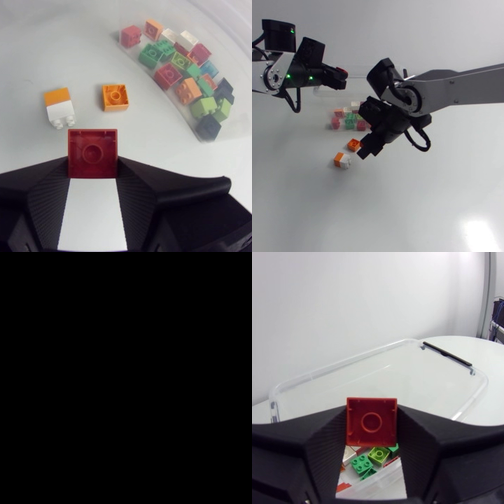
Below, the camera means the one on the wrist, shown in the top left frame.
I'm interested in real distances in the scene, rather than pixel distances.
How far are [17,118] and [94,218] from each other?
0.572 ft

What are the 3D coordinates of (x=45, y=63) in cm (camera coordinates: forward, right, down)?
(22.4, -13.0, -10.4)

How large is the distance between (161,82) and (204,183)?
0.684ft

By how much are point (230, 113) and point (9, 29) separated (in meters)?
0.429

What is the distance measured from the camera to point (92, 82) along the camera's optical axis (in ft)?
0.752

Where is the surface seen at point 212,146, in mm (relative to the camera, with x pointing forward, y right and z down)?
(240, 148, 36)

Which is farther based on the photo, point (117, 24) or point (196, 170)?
point (117, 24)

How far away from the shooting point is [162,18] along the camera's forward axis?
14.5 centimetres

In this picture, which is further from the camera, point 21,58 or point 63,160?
point 21,58

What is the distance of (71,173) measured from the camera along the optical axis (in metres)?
0.093

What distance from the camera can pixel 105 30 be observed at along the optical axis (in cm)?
27.0

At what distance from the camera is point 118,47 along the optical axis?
260mm

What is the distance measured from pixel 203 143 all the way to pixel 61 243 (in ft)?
0.829

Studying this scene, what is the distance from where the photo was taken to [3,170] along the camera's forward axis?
164 mm

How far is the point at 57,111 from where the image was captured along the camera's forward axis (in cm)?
17.5

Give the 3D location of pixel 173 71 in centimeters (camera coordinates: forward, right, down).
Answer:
(19.5, 6.5, -6.9)

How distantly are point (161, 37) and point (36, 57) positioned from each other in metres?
0.205

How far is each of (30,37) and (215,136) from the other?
36.2 cm

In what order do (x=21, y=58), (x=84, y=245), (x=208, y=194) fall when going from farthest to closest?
(x=21, y=58) > (x=84, y=245) > (x=208, y=194)

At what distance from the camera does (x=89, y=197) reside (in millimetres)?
182

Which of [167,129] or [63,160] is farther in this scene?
[167,129]

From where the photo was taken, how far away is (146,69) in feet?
0.804

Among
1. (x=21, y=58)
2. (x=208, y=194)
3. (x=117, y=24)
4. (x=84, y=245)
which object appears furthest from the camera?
(x=117, y=24)
